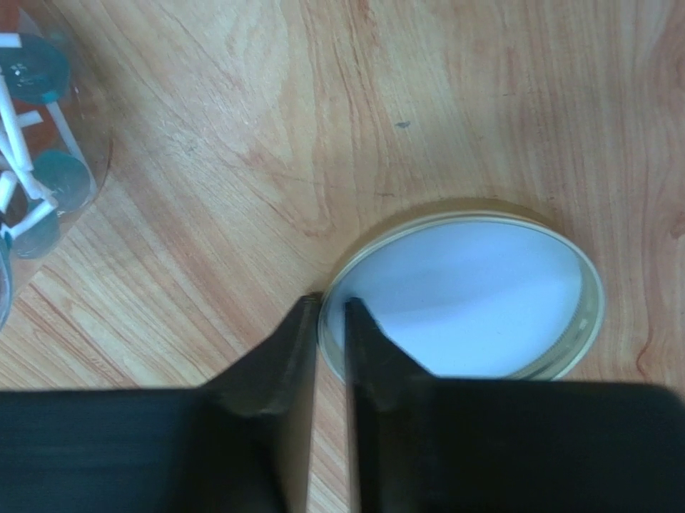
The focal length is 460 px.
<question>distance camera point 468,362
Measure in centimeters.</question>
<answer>16.5</answer>
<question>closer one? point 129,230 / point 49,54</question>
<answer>point 49,54</answer>
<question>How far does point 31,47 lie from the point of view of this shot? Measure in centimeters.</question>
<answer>9.3</answer>
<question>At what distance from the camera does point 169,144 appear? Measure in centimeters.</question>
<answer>11.8</answer>
